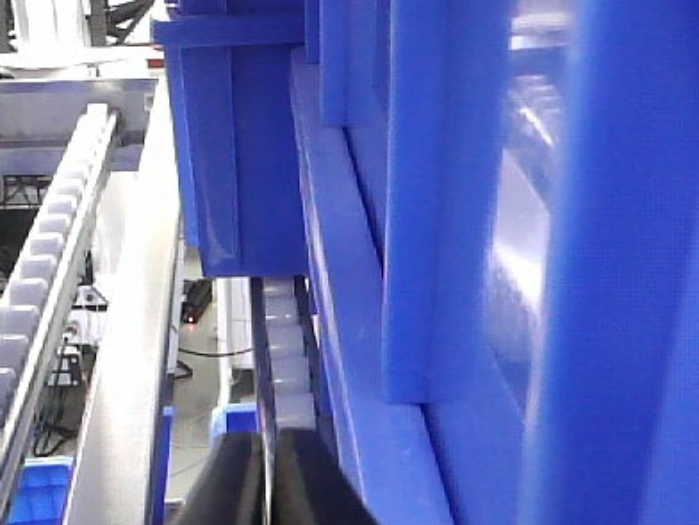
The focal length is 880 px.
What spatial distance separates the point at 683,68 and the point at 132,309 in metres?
0.484

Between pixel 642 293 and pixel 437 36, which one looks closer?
pixel 642 293

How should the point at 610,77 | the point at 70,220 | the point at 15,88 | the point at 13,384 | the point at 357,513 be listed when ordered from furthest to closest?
the point at 15,88, the point at 70,220, the point at 13,384, the point at 357,513, the point at 610,77

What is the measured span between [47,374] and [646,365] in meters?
0.500

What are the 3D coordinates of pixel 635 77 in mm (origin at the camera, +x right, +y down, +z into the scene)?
(23, -15, 74)

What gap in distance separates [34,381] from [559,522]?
0.459m

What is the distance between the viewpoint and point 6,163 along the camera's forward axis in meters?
1.012

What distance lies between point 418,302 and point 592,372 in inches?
4.71

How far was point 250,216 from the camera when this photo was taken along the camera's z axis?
0.577m

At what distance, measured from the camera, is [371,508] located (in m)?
0.186

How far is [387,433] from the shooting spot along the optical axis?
0.210 meters

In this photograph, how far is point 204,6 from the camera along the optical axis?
0.517 meters

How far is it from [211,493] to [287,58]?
0.452 meters

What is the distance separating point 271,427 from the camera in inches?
19.39

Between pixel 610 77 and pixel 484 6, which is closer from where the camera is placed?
pixel 610 77

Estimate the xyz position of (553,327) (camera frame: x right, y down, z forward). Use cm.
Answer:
(1.8, 0.6, 8.2)

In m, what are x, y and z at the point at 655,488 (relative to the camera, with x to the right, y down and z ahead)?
(0.032, 0.024, 0.095)

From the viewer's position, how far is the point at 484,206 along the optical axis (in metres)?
0.165

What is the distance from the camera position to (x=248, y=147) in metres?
0.552

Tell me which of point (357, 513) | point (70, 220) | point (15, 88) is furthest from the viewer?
point (15, 88)

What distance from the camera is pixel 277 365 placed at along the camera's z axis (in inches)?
21.08

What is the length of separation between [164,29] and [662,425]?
0.468 meters

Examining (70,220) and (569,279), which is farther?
(70,220)
